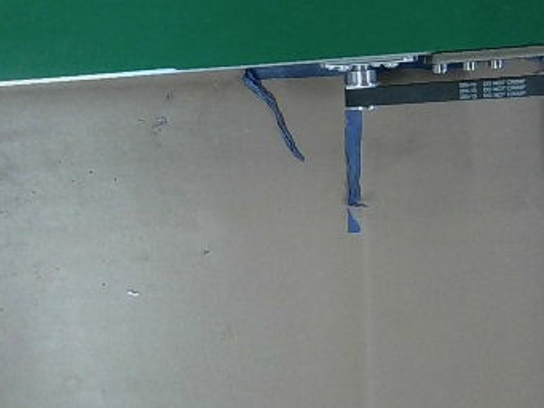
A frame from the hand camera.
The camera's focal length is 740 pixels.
farther from camera: the spot at pixel x=58, y=72 or the spot at pixel x=225, y=152?
[a] the spot at pixel x=225, y=152
[b] the spot at pixel x=58, y=72
Answer:
[a] the spot at pixel x=225, y=152
Please compute the straight-line distance between the spot at pixel x=101, y=247 and the spot at pixel x=517, y=54.
[a] 268 millimetres
[b] 544 millimetres
Answer:
[a] 268 millimetres
Work out how much farther the spot at pixel x=101, y=247 lies from the camera than the spot at pixel x=517, y=54 does.
[a] 96 millimetres
[b] 191 millimetres
Answer:
[a] 96 millimetres
How far away does the spot at pixel x=289, y=102 sit from the point where this was shot?
[a] 446 millimetres
[b] 127 millimetres
[c] 238 millimetres
Answer:
[a] 446 millimetres
Judging from the image, how far is the spot at pixel x=418, y=231 from the spot at pixel x=289, y=102?
[a] 189 millimetres
[b] 317 millimetres
[c] 112 millimetres
[d] 67 millimetres
Answer:
[c] 112 millimetres
What depth does the camera see the spot at pixel x=24, y=327 at?
[a] 473 millimetres
[b] 309 millimetres
Answer:
[a] 473 millimetres
Between the spot at pixel x=24, y=327 and the spot at pixel x=58, y=72, how far is it?
[a] 823 millimetres
[b] 388 millimetres
[c] 183 millimetres
Answer:
[c] 183 millimetres
If I'm looking through this camera, how far away is the spot at pixel x=418, y=231?
[a] 239 millimetres
[b] 125 millimetres
[c] 458 millimetres
Answer:
[c] 458 millimetres
